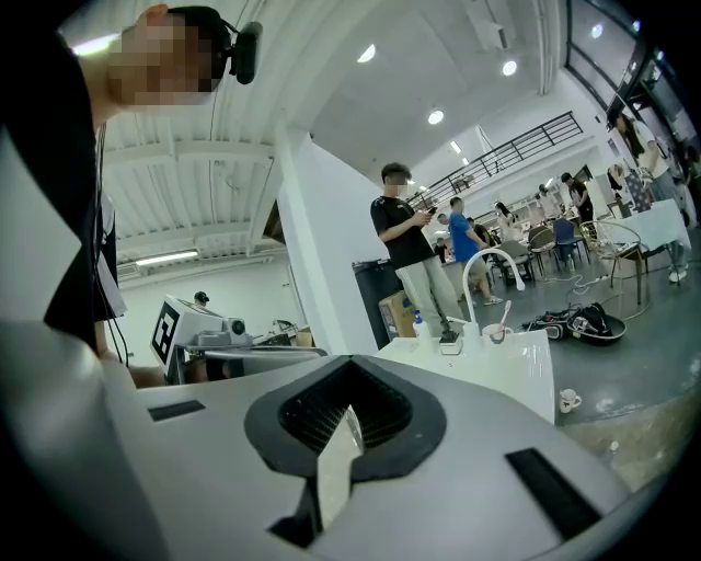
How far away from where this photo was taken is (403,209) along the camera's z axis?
4.199 ft

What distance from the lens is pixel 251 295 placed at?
144.74 inches

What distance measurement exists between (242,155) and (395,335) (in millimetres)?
2268

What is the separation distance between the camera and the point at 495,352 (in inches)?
16.44

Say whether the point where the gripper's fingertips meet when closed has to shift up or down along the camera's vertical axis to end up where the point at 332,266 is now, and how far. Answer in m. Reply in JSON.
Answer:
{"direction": "up", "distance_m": 0.113}

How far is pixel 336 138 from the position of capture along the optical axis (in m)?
4.308

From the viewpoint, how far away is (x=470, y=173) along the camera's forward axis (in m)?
4.614

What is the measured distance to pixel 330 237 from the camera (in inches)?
42.50

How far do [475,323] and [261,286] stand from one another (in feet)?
14.249

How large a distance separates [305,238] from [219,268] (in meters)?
3.675

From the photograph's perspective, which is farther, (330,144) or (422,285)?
(330,144)

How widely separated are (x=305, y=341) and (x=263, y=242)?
2395 mm

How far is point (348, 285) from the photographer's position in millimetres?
1079

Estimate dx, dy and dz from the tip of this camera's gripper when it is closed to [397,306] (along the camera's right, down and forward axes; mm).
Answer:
(356, 185, 1170)

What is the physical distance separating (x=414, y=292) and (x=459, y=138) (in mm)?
7045

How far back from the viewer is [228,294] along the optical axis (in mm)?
3389

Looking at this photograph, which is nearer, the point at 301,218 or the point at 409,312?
the point at 301,218

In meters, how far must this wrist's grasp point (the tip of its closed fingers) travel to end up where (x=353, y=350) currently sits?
0.952

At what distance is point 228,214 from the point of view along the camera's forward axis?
2.290 m

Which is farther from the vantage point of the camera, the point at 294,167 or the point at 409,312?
the point at 409,312

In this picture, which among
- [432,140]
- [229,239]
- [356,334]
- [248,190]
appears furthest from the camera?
[432,140]

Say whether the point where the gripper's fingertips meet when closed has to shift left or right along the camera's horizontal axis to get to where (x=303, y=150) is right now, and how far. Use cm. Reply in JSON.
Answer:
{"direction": "left", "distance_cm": 39.6}

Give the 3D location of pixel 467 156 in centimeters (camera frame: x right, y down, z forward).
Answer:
(419.7, -442.5, 457.2)

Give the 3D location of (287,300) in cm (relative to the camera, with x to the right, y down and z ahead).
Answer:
(-170.4, 63.8, 411.2)

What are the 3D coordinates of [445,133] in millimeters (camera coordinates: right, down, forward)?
(3346, -5202, 4418)

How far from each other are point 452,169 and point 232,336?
7.578 meters

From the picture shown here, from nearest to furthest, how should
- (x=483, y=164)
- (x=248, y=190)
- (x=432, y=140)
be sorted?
(x=248, y=190)
(x=483, y=164)
(x=432, y=140)
